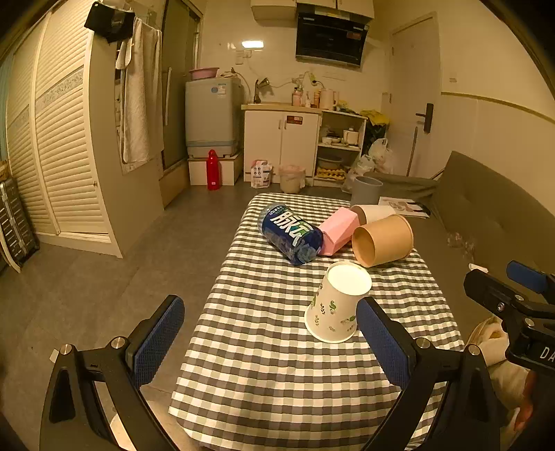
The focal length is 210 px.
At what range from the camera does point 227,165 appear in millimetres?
1922

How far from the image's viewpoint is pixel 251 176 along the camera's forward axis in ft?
6.464

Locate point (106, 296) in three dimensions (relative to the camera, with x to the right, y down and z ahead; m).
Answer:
(-0.811, 0.290, 0.809)

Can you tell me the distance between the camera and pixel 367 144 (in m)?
1.922

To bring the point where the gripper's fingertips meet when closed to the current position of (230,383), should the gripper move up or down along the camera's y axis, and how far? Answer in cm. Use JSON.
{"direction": "down", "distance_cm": 11.6}

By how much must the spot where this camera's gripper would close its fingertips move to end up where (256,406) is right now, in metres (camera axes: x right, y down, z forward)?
(-0.013, 0.130, 0.031)

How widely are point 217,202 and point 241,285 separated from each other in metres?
1.508

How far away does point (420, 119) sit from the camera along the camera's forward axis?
125.2 cm

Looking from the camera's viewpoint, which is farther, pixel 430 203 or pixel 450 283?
pixel 430 203

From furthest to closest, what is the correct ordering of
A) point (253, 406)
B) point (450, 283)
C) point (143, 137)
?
point (143, 137) → point (450, 283) → point (253, 406)

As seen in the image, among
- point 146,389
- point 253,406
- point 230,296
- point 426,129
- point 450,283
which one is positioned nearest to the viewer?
point 253,406

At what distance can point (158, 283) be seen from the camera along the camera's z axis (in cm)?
93.4

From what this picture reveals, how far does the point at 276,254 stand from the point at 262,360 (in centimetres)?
19.5

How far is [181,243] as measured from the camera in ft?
3.993

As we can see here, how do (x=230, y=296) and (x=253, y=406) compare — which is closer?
(x=253, y=406)

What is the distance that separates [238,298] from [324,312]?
0.122 meters

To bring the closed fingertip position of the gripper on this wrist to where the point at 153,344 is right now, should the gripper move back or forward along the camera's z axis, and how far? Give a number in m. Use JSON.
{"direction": "back", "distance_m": 0.060}

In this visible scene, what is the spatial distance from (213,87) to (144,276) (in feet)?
5.328

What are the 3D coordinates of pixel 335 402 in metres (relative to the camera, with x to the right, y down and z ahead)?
(0.068, 0.167, 0.162)

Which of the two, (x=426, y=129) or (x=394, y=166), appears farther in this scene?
(x=394, y=166)

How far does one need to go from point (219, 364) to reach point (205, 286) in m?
0.800

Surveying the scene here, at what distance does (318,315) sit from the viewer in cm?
22.6

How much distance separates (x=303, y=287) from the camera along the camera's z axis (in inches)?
12.12

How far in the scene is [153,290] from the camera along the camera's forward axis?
892 millimetres

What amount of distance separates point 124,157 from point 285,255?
3.759 ft

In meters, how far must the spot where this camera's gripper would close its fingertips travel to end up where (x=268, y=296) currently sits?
0.167

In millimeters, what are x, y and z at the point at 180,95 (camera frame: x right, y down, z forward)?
(-818, -1308, 1515)
